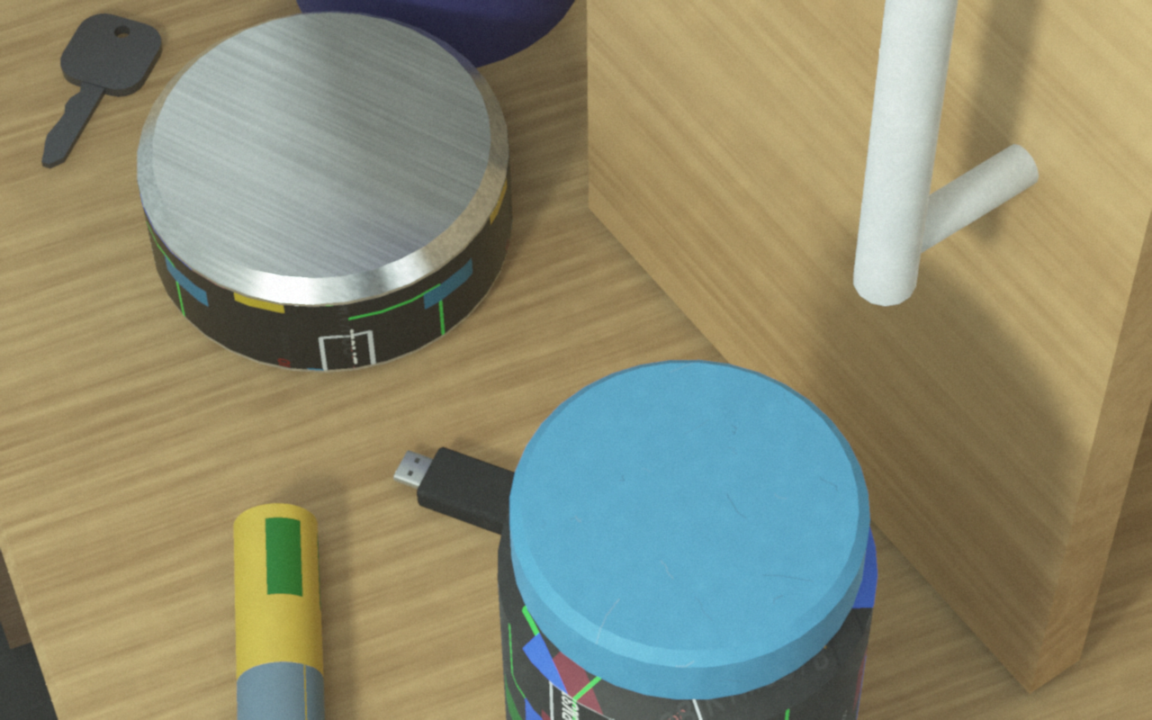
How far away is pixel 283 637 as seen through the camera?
0.617 meters

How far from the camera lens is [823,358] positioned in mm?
628

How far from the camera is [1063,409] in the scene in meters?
0.547

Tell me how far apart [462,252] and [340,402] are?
0.046 metres

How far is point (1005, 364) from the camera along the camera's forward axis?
0.558m

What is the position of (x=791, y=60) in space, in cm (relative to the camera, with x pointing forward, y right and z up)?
(56.9, 4.2, 5.8)

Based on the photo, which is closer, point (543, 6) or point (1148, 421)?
point (1148, 421)

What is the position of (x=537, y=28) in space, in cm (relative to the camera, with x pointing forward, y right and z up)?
(72.9, -0.9, 8.2)

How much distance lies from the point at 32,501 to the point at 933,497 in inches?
7.89

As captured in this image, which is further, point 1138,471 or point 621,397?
point 1138,471

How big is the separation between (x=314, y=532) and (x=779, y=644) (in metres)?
0.186

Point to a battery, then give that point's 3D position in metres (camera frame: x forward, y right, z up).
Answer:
(278, 615), at (0.620, -0.063, -0.054)

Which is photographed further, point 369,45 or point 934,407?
point 369,45

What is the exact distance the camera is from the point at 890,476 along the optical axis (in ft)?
2.065

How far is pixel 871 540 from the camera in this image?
50.8 cm

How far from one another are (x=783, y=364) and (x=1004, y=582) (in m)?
0.074

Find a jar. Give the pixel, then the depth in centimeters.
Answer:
(686, 554), 48.4 centimeters

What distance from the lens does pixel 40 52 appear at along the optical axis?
73.2 centimetres

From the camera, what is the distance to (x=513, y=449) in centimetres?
66.5
